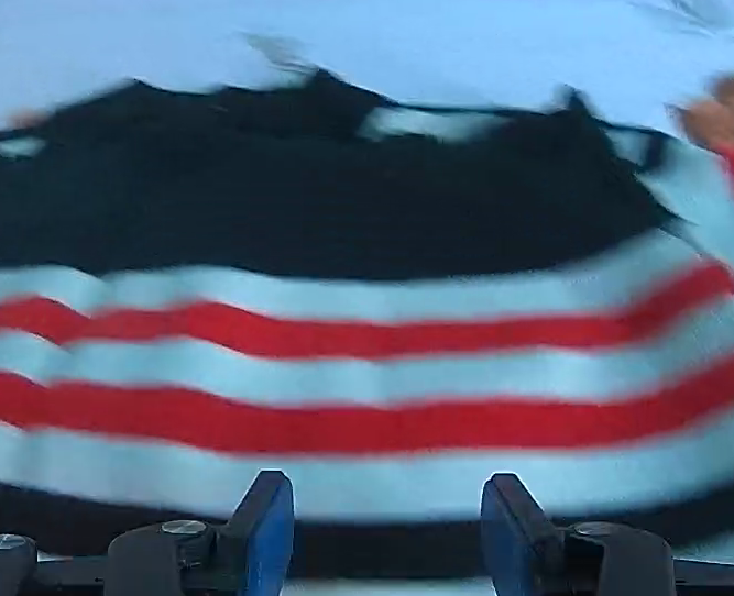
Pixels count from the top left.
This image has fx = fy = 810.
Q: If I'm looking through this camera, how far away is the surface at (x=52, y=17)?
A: It's about 486 mm away.
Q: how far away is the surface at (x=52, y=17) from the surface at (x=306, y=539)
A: They're about 424 mm apart.
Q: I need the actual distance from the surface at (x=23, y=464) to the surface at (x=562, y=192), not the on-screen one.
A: Around 195 mm.
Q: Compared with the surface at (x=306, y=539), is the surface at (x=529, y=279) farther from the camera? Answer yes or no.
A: Yes
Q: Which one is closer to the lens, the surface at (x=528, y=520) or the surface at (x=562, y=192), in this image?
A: The surface at (x=528, y=520), I think.
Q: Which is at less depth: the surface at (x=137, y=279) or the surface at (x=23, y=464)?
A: Pretty sure it's the surface at (x=23, y=464).
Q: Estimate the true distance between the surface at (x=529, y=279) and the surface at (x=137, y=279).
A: ~127 mm
